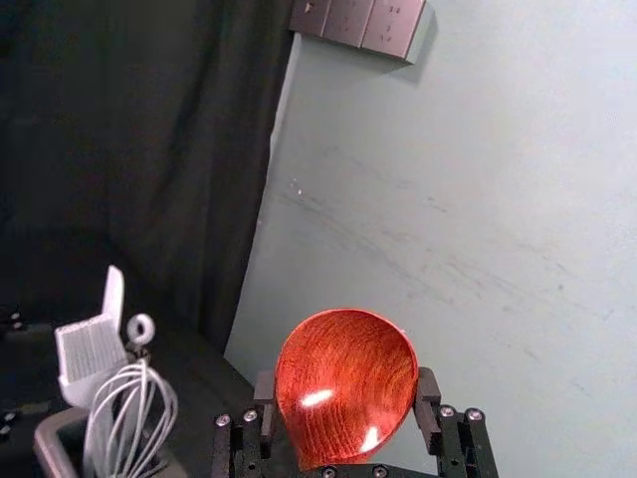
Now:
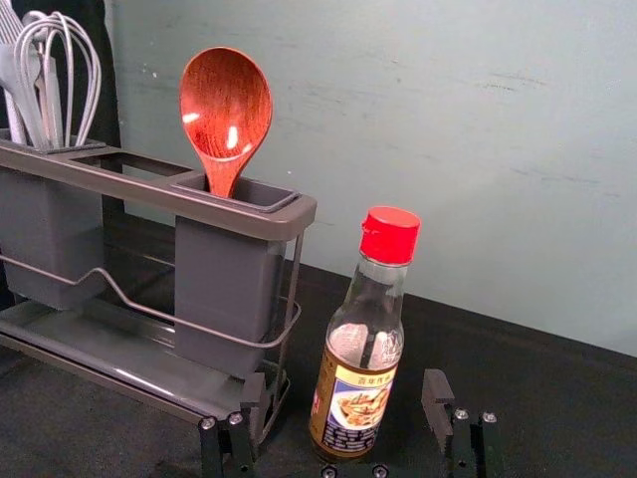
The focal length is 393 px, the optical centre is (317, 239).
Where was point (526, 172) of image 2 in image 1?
out of view
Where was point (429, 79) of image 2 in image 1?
[604, 300]
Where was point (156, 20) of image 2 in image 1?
[315, 145]
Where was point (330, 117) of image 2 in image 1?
[465, 295]
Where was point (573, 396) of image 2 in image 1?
out of view
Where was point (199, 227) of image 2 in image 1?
out of view
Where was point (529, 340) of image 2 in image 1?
out of view
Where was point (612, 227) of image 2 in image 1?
out of view
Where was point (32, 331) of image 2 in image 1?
out of view
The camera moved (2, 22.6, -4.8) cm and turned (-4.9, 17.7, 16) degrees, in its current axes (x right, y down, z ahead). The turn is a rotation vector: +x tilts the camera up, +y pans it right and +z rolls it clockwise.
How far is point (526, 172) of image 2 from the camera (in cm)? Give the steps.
In image 1: out of view, so can't triangulate
Depth by eye ≈ 68.0 cm
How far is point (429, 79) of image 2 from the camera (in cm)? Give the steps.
In image 1: (604, 300)
Lens distortion: small
Corrected for the turn = (604, 300) rotated by (4.9, -17.7, -16) degrees = (449, 206)
Parallax in y = 206 - 79 = 127 px
Pixels from centre = 206 - 239 = -33 px
Depth = (focal length · move down - pixels from centre · move ahead) / parallax = (393 · 22.6 - (-33) · (-4.8)) / 127 = (8881.8 - 158.4) / 127 = 8723.4 / 127 = 68.7 cm
